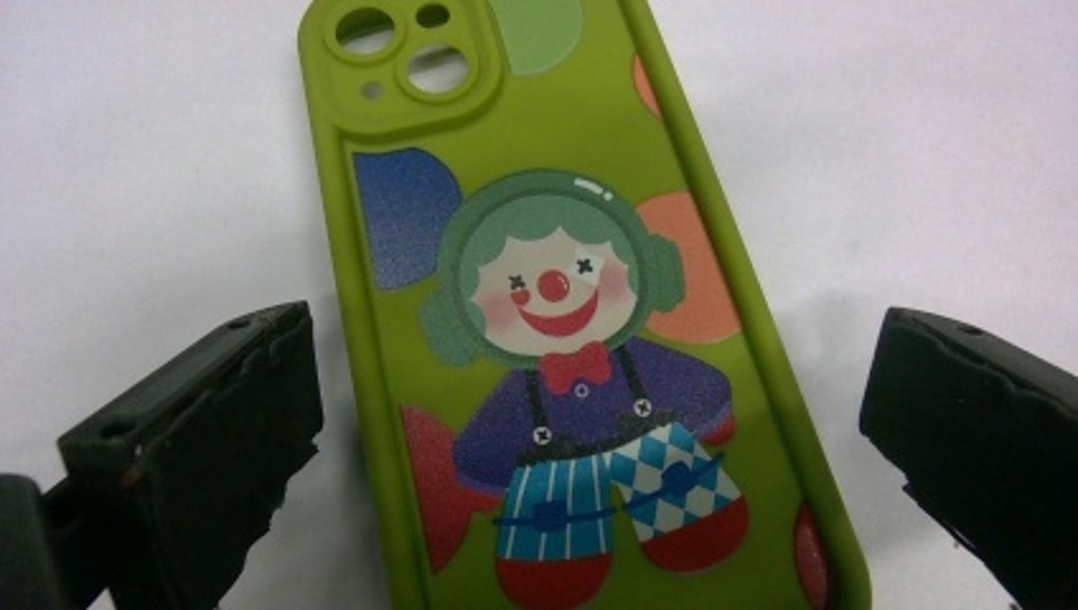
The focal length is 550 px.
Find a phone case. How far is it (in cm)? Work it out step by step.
Pixel: (601, 476)
Endpoints: (349, 343), (753, 276)
Span in pixels = sqrt((753 - 349)^2 + (343 - 276)^2) = 410 px
Actual span: about 7.5 cm
Depth = focal length * actual span / span in pixels = 550 * 7.5 / 410 = 10.1 cm
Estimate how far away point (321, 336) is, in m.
0.11
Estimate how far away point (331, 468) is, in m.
0.10
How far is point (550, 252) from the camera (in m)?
0.10
